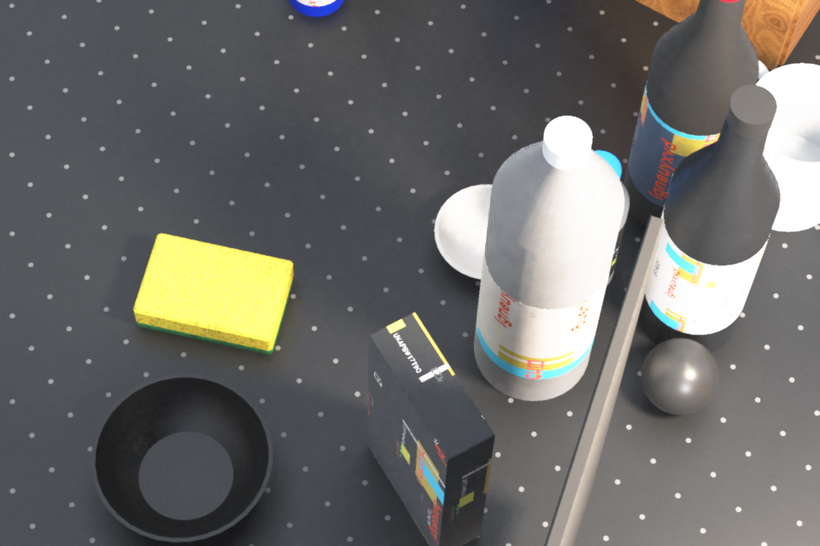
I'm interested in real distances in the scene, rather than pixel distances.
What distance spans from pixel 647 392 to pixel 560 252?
22.2 cm

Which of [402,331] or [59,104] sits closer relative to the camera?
[402,331]

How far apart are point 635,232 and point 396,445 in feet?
0.978

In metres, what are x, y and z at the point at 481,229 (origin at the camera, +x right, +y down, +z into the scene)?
(0.055, -0.034, 1.614)

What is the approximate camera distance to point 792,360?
61.94 inches

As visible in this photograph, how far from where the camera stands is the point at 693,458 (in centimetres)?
153.5

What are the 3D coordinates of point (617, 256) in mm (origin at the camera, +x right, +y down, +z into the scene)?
(156, -13, 1569)

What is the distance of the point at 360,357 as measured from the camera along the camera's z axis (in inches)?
61.69

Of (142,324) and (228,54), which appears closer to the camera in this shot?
(142,324)

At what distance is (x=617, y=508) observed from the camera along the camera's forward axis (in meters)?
1.516

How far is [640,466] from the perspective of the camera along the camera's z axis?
1531 millimetres

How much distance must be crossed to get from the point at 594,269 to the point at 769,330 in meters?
0.257

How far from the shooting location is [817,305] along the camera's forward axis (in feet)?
5.232

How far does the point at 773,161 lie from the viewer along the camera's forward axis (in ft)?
5.072

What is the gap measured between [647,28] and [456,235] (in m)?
0.254

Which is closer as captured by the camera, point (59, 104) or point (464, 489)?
point (464, 489)

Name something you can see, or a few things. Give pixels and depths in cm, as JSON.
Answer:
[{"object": "bottle", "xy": [546, 263], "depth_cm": 135.6}, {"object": "box", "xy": [427, 433], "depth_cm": 134.2}]

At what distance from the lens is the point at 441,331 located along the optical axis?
5.178 feet
